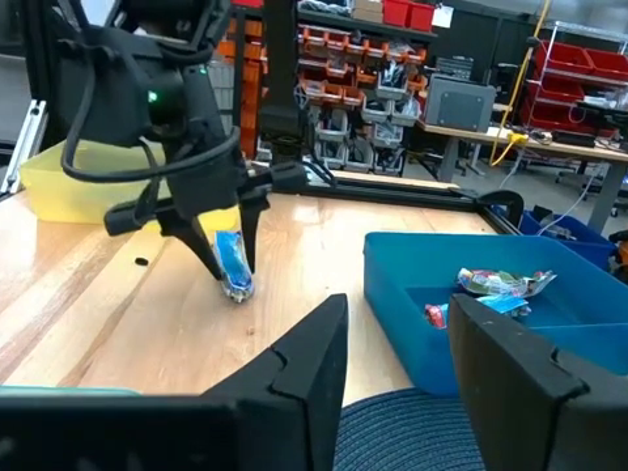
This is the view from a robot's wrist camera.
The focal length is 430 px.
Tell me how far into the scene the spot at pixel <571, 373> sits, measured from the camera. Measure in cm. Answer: 6.1 centimetres
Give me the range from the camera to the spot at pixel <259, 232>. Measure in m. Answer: 0.597 metres
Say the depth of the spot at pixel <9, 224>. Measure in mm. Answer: 545 millimetres
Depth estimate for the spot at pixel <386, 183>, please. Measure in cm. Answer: 83.9 centimetres
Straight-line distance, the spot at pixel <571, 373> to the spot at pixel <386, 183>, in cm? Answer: 79.5 centimetres
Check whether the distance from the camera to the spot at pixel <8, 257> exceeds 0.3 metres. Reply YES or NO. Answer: YES
